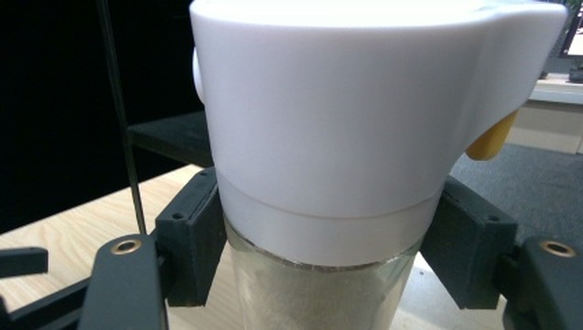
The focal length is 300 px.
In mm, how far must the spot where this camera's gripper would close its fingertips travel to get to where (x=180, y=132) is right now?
163

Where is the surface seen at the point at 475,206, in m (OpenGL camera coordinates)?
(0.048, -0.011, -0.077)

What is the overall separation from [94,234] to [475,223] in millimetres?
437

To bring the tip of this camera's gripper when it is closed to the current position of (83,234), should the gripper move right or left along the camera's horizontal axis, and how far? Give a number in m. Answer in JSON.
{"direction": "left", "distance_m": 0.276}

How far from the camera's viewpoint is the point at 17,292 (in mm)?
291

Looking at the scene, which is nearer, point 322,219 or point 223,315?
point 322,219

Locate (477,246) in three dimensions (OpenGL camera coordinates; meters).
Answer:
(0.045, -0.020, -0.072)

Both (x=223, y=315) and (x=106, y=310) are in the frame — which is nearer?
(x=106, y=310)

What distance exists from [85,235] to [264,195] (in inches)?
16.38

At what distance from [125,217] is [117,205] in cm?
4.0

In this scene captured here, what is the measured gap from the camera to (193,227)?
0.231ft

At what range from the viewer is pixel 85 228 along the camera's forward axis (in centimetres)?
39.3

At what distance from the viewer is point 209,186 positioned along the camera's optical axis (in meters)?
0.09

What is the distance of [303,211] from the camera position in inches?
2.41

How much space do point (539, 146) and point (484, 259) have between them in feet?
4.86

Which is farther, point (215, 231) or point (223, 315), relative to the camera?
point (223, 315)

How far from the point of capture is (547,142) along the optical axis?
117.6 centimetres

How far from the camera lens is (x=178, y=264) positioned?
0.07 meters

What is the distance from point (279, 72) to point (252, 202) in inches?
1.19

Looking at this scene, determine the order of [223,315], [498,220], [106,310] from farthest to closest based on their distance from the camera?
[223,315] > [498,220] > [106,310]

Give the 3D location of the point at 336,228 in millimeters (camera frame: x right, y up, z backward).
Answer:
(9, -13, -63)

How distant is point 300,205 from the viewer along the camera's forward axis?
61mm

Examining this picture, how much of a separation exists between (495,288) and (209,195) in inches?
3.06

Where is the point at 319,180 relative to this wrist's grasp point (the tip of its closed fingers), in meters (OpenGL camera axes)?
(-0.004, 0.004, 0.055)

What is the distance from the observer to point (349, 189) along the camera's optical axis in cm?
5.8

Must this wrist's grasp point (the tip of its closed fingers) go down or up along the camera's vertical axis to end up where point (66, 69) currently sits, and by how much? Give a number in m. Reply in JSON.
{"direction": "up", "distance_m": 0.273}

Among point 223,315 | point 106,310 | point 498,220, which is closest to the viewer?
point 106,310
